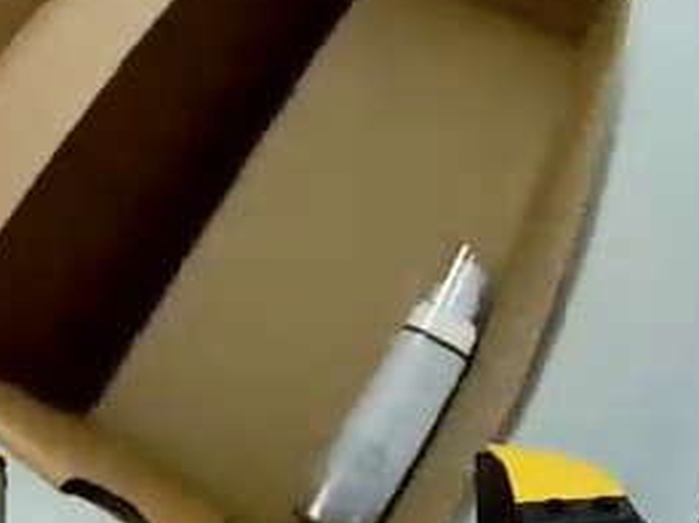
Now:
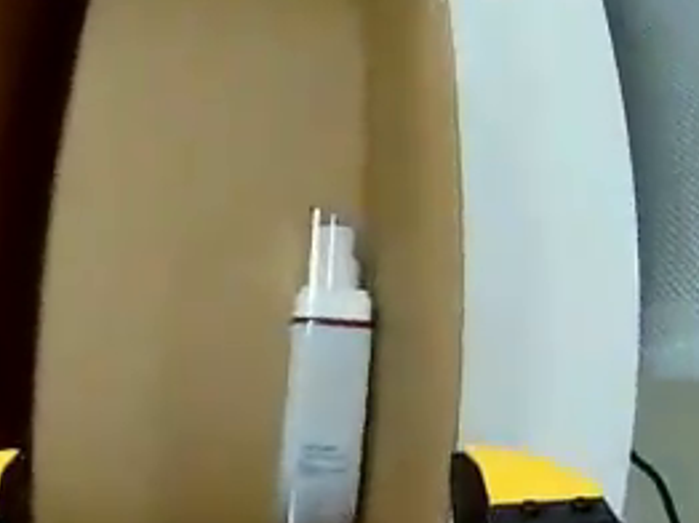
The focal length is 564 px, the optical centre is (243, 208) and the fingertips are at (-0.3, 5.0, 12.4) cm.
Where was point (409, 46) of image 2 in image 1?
[577, 133]
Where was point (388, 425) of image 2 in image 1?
[442, 444]
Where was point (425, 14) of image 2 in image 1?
[595, 106]
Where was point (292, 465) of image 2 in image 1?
[341, 456]
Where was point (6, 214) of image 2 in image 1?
[199, 162]
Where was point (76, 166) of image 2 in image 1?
[273, 148]
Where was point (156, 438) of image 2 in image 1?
[233, 399]
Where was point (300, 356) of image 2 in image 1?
[396, 360]
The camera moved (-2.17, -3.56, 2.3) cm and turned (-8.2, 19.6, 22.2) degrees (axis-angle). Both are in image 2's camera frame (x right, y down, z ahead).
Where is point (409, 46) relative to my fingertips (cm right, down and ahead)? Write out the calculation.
Match in image 1: (577, 133)
Lens distortion: too large to triangulate
Depth by eye ~ 18.3 cm
Right of the camera ~ 5.7 cm
Down from the camera ~ -5.6 cm
Offset = (right, down, depth) - fingertips = (5.7, -5.6, 18.3) - (-0.3, 5.0, 12.4) = (6.0, -10.6, 5.9) cm
If I closed now, would that point be between the fingertips? no
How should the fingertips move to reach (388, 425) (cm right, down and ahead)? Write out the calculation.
Match in image 1: (442, 444)
Lens distortion: large, but it mostly cancels out here
With the camera's turn undone = (442, 444) rotated by (8.2, -19.6, -22.2) degrees = (292, 295)
Parallax in y = 295 - 425 = -130 px
Pixels from centre = 295 - 208 = 87 px
Depth = (focal length * move down - pixels from centre * move ahead) / parallax = (564 * (-3.56) - 87 * 2.3) / (-130) = (-2007.84 - 200.1) / (-130) = -2207.94 / (-130) = 17.0 cm
Right of the camera ~ 4.7 cm
Down from the camera ~ 7.1 cm
Offset = (right, down, depth) - fingertips = (4.7, 7.1, 17.0) - (-0.3, 5.0, 12.4) = (5.0, 2.1, 4.6) cm
If I closed now, would that point be between the fingertips? no
